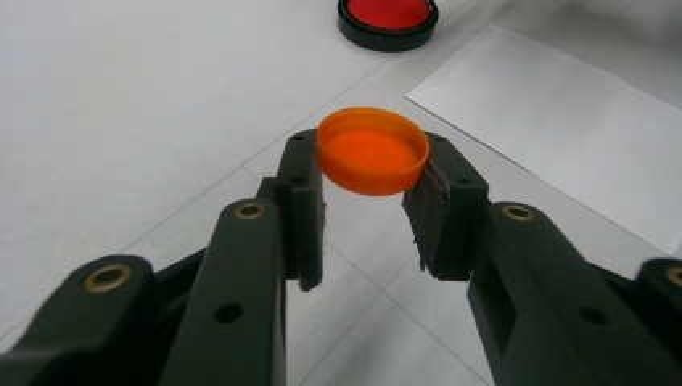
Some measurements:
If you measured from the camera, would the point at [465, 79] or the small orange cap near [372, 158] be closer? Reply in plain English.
Should be the small orange cap near [372, 158].
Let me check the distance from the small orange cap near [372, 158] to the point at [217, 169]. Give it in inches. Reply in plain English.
Around 4.0in, point to point.
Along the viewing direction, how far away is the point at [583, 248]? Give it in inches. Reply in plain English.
Roughly 6.2in from the viewpoint.
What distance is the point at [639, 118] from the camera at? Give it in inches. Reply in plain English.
Close to 8.0in.
